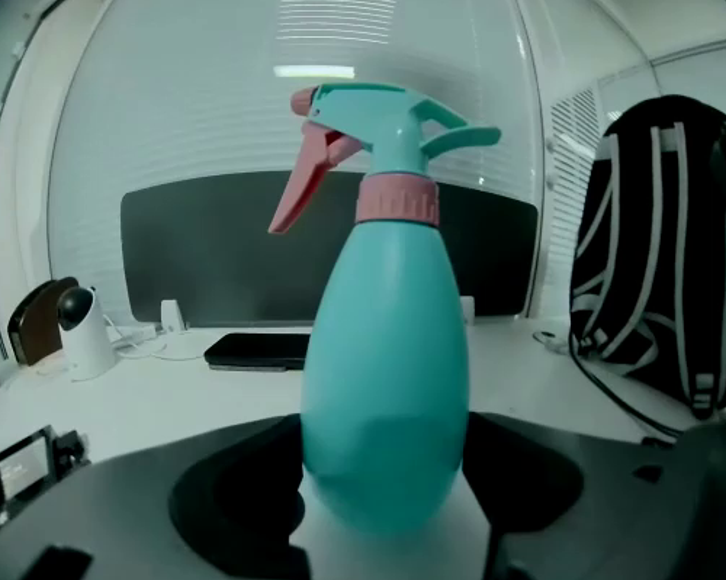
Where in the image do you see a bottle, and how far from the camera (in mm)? column 385, row 374, 53 mm
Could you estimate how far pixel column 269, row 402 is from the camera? 184 mm
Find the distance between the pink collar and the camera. 62 mm
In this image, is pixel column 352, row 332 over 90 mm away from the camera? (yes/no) No
